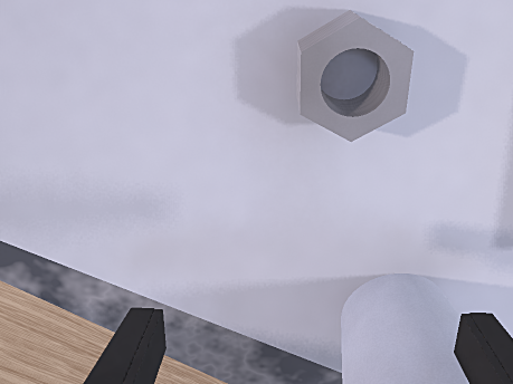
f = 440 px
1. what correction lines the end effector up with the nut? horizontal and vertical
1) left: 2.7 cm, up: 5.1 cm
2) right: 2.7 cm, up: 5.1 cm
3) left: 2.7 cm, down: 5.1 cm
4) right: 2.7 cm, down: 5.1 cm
2
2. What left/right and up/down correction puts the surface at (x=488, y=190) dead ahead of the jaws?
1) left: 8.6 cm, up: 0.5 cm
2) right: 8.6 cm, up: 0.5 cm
2
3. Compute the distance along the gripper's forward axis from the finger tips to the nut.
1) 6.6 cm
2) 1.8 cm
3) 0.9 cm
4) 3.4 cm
1
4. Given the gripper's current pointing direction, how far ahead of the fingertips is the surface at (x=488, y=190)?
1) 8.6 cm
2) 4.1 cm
1
